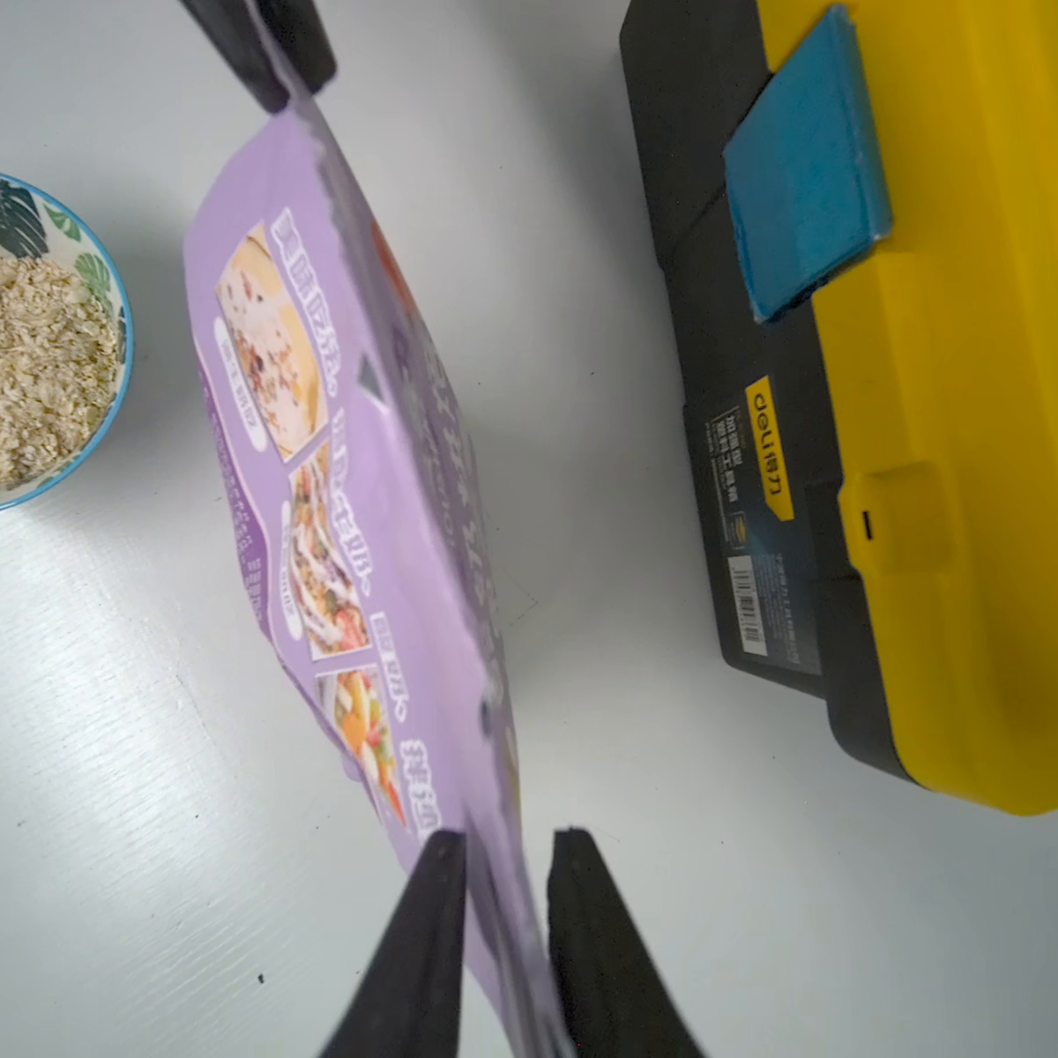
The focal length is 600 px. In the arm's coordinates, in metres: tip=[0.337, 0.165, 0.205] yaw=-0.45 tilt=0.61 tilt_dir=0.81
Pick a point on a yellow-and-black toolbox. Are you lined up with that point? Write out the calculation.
Yellow-and-black toolbox: at (1050, 365)
Where the gripper would land if it went straight down: (509, 860)
Error right in the image ≈ 0.131 m
Error up in the image ≈ 0.090 m
Image right, in the arm's axes = (cos(yaw), sin(yaw)) = (cos(-0.45), sin(-0.45)) = (0.900, -0.435)
Image up, in the arm's axes = (-sin(yaw), cos(yaw)) = (0.435, 0.900)
Move = error right × image right + error up × image up = 0.131 × (0.900, -0.435) + 0.090 × (0.435, 0.900) = (0.157, 0.024) m
Target = tip + move = (0.337, 0.165) + (0.157, 0.024) = (0.494, 0.189) m
Distance to move = √(0.157² + 0.024²) = 0.159 m
Lined up (within 0.02 m)? 0.159 ≥ 0.02, so no
